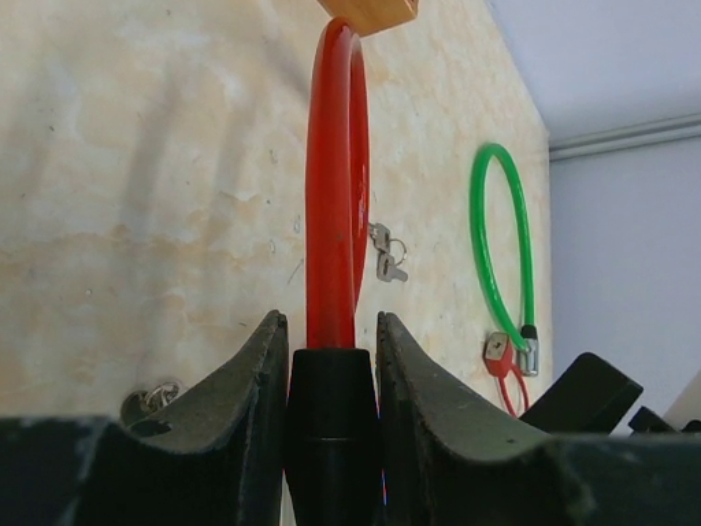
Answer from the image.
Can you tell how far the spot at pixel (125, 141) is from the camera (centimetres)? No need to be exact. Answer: About 20 cm
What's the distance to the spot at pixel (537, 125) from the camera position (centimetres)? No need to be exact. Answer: About 81 cm
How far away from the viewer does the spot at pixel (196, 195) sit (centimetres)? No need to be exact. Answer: About 23 cm
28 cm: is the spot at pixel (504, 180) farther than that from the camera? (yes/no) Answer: Yes
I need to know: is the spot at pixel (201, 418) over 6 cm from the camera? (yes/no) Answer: Yes
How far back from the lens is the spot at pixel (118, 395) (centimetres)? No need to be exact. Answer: About 19 cm
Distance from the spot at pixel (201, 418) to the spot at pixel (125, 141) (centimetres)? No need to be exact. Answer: About 15 cm
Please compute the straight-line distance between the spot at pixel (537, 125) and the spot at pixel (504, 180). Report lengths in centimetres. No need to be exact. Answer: About 23 cm
